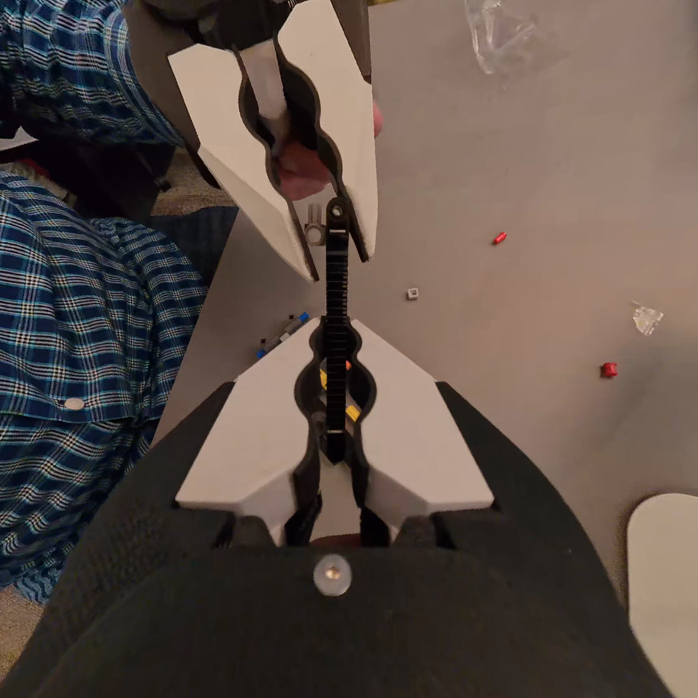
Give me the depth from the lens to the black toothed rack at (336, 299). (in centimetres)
About 12.1 cm
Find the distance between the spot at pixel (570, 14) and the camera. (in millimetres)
About 345 mm
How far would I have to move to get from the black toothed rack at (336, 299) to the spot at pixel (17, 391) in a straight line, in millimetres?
About 204 mm
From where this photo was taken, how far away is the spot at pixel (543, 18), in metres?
About 0.351 m
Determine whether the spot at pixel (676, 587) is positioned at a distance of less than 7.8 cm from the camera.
No
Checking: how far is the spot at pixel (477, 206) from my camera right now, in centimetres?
About 29.4 cm
